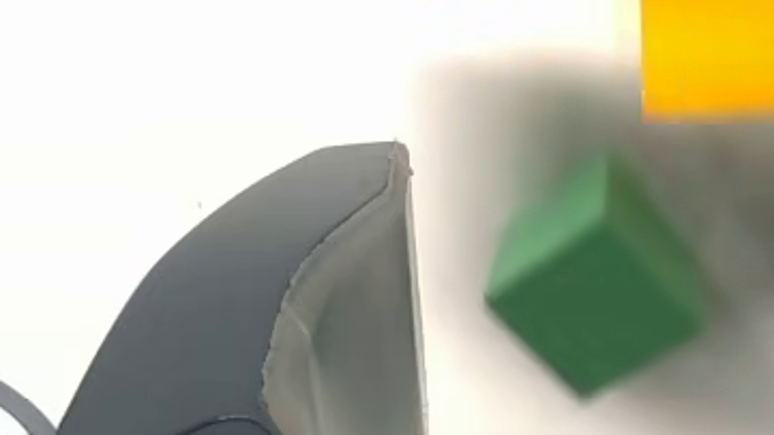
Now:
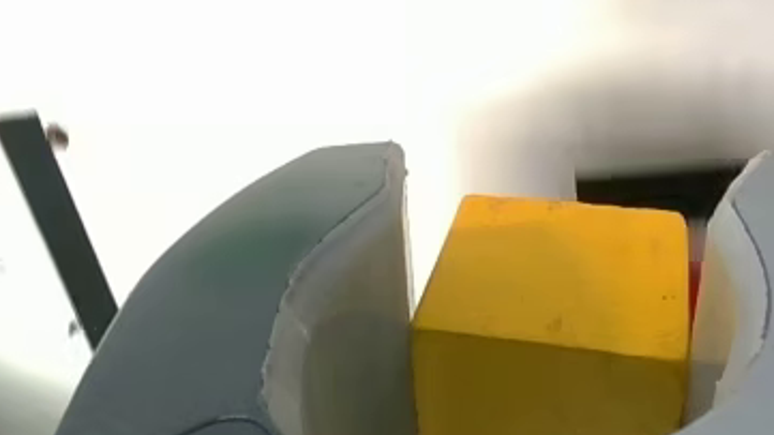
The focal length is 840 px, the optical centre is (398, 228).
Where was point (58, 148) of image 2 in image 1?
hidden
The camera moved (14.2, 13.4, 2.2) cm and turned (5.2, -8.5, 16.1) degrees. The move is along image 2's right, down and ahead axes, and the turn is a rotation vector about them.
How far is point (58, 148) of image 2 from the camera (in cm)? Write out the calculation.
Match in image 1: hidden, so can't triangulate
Depth by eye: about 28.2 cm
